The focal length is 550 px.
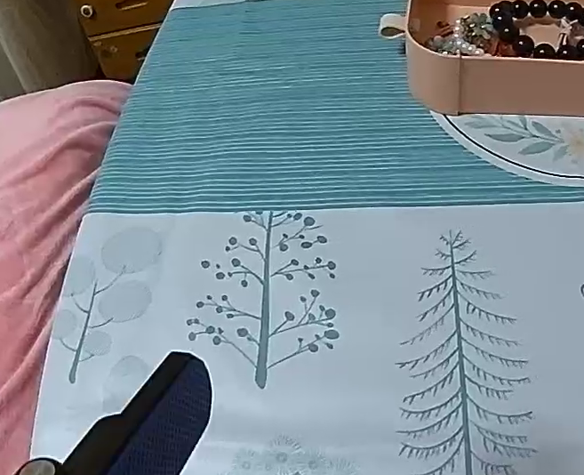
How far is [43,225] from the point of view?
1.830 ft

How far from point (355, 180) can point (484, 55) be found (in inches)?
4.60

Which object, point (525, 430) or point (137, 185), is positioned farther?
point (137, 185)

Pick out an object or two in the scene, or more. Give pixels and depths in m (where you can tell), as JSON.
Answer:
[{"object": "pink tray", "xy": [532, 91], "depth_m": 0.306}, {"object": "black bead bracelet", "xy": [549, 28]}, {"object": "round white mat", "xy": [580, 148], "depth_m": 0.299}]

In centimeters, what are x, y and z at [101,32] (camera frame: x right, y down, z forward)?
(-50.7, -49.5, 126.6)

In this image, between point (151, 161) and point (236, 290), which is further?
point (151, 161)

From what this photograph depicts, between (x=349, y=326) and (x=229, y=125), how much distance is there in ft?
0.563

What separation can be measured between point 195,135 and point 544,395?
0.906 feet

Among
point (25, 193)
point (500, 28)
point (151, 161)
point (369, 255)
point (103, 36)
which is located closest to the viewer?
point (369, 255)

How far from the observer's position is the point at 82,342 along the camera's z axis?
0.306 m

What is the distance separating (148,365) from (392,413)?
0.438 feet

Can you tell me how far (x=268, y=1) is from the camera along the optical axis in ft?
1.484

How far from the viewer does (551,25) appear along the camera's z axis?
1.197ft

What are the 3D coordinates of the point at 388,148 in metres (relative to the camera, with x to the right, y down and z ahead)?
(0.059, -0.054, 0.331)

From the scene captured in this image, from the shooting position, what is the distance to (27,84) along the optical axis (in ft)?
4.098

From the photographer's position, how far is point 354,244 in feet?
0.982

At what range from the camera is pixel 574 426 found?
21.8cm

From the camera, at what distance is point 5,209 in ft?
1.853
